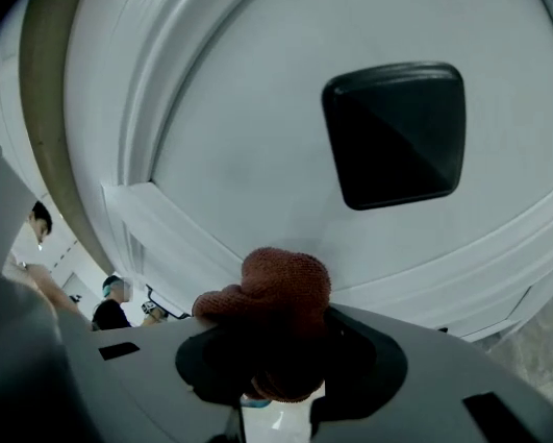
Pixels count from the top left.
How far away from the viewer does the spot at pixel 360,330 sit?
5.9 cm
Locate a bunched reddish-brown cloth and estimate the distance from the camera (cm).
271,304, 7.8 cm
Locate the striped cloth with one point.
not in this picture
